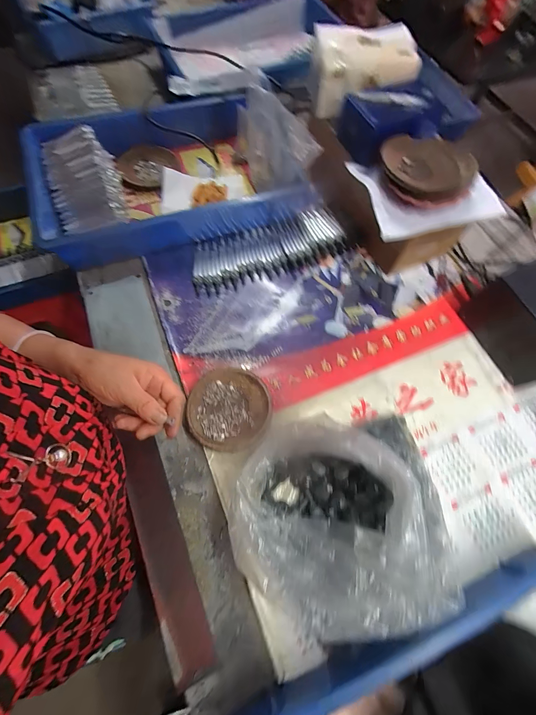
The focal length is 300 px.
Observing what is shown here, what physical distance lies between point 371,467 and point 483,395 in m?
0.251

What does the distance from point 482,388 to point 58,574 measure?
0.550m

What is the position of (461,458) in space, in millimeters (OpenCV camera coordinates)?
(267, 140, 419)

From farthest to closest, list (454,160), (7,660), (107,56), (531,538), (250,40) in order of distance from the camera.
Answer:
(250,40) → (107,56) → (454,160) → (531,538) → (7,660)

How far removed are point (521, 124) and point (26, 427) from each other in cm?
219.7

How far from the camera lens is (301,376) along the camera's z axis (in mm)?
459

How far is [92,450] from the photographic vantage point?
0.297 metres

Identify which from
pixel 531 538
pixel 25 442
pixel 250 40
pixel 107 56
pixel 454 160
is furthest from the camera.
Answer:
pixel 250 40

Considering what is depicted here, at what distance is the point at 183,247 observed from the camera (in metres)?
0.540

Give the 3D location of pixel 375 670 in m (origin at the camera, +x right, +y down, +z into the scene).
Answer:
(0.097, 0.282, 0.273)

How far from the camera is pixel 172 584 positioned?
37.2 cm

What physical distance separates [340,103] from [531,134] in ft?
5.426

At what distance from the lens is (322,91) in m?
0.494

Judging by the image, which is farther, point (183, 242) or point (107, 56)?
point (107, 56)

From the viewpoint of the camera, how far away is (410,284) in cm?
53.7

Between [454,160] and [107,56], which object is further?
[107,56]

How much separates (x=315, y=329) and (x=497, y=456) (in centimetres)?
31.2

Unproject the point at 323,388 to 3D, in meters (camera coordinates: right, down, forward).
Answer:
(0.084, 0.047, 0.455)

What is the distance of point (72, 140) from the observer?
49.9 centimetres

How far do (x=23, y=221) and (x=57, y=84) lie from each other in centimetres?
29.9

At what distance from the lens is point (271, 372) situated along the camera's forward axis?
457 millimetres

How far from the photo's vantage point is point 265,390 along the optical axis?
0.429 m

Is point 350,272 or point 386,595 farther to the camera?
point 350,272
